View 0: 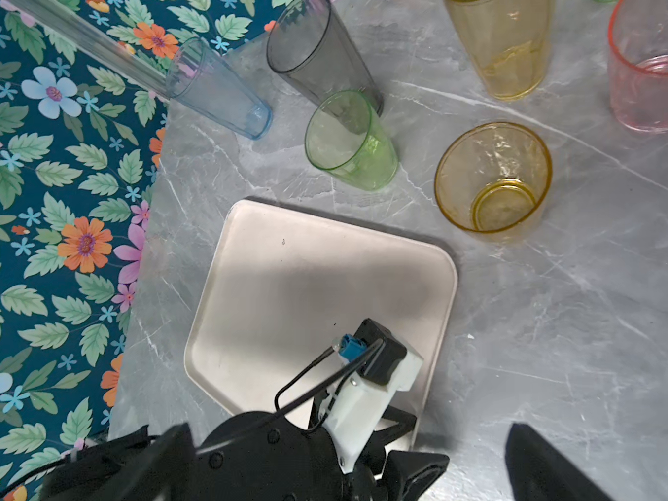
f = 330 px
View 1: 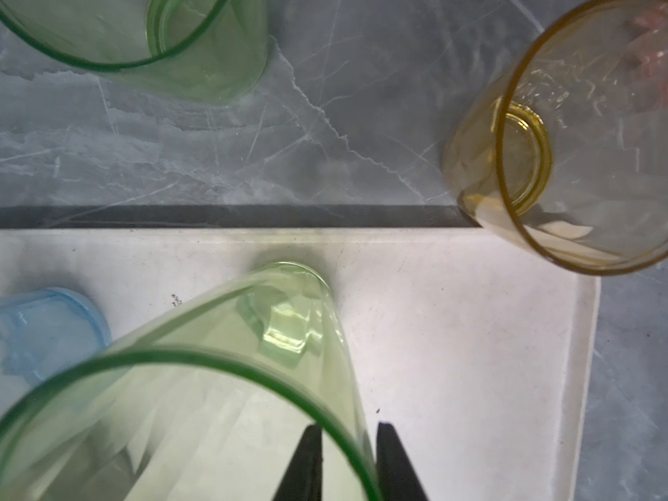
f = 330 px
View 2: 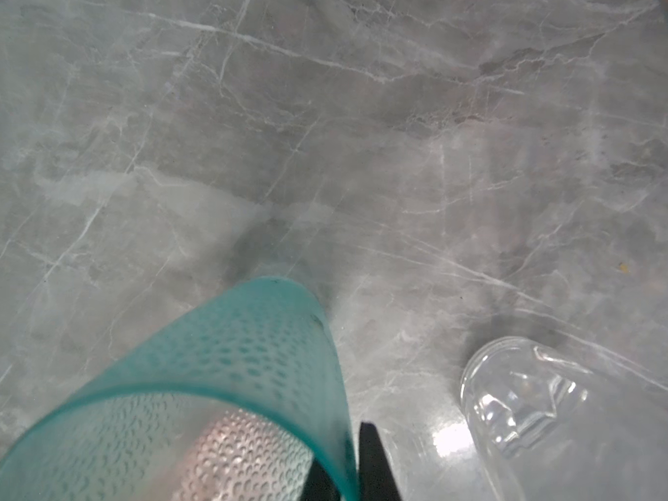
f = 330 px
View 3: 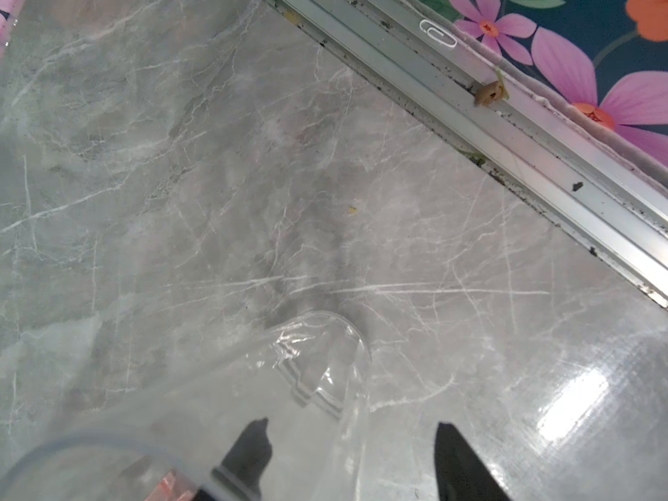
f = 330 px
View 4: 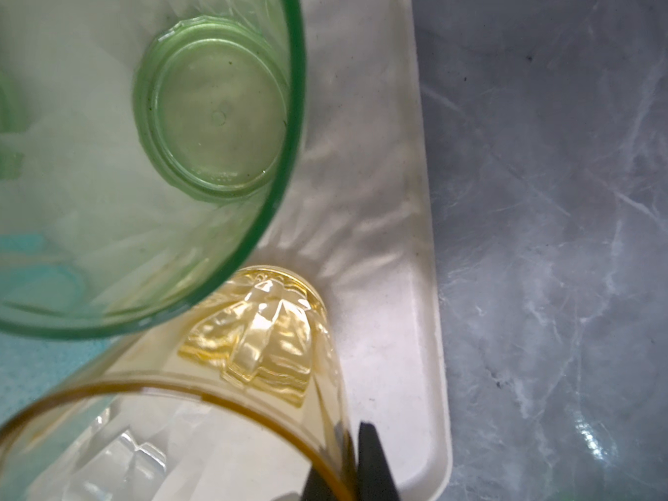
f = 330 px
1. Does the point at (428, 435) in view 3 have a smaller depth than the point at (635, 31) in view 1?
no
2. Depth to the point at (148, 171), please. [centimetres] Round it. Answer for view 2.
18 cm
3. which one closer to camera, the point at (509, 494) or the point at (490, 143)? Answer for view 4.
the point at (490, 143)
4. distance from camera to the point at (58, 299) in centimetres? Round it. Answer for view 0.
66 cm
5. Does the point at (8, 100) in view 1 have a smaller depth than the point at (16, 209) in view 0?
yes
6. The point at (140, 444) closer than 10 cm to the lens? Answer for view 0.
no
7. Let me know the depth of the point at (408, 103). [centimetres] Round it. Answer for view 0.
41 cm
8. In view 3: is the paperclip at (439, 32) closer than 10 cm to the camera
no
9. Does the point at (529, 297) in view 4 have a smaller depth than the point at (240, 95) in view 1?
yes
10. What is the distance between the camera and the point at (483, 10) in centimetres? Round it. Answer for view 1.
18 cm
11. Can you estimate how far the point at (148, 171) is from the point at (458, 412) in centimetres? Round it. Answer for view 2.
21 cm
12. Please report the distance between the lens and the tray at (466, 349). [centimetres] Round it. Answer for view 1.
21 cm
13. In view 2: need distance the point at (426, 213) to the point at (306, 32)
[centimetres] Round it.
11 cm
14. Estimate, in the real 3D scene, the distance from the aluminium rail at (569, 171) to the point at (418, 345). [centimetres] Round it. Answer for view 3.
14 cm
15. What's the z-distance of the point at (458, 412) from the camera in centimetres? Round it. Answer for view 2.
19 cm
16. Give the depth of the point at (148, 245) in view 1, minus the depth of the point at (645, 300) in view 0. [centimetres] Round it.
-5 cm
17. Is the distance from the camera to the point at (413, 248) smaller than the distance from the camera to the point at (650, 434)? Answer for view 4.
yes
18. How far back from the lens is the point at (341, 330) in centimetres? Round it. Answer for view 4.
16 cm
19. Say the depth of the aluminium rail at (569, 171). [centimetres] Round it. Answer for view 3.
20 cm
